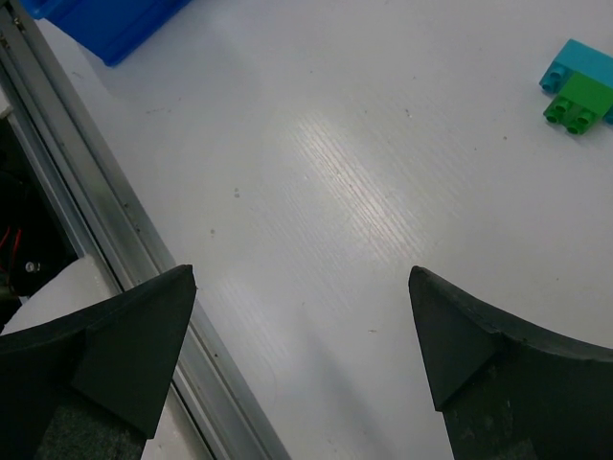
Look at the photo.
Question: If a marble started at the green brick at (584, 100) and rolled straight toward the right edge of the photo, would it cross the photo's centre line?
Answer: No.

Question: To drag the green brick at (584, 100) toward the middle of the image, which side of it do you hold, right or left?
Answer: Left.

